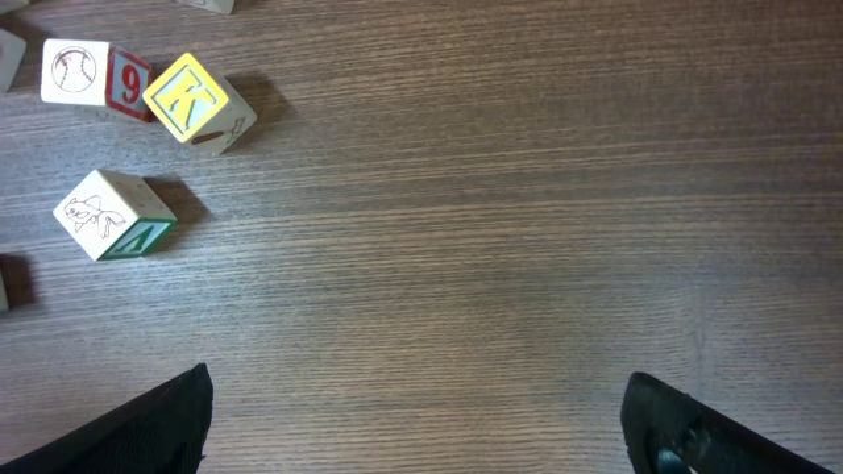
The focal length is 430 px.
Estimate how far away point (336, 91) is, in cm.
21.5
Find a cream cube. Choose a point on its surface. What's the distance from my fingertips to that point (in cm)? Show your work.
Where the fingertips would meet: pixel (416, 392), depth ≈ 9.5 cm
Cream cube: pixel (95, 77), depth ≈ 19.0 cm
Ahead = object depth - fingertip depth = 19.0 - 9.5 = 9.5 cm
Right of the fingertips ≈ -14.4 cm
Down from the fingertips ≈ -10.6 cm
Total distance = √(ahead² + right² + down²) = √(9.5² + (-14.4)² + (-10.6)²) = 20.2 cm
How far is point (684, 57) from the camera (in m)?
0.21
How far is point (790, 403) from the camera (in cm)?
20.3
